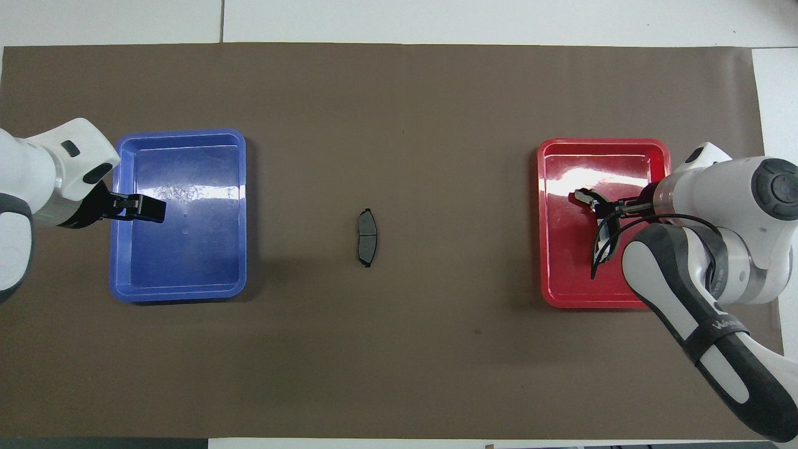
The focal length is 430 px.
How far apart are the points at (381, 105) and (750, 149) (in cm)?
76.5
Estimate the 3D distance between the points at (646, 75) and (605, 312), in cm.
49.9
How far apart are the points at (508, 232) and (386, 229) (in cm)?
24.4
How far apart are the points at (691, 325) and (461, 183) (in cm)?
49.7
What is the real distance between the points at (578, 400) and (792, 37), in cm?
87.9
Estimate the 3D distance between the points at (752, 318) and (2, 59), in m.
1.638
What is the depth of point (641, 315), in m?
0.841
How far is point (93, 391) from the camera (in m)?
0.815
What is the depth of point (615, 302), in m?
0.816
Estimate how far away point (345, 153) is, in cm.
87.8
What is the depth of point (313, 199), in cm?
87.0
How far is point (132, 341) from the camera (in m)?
0.836
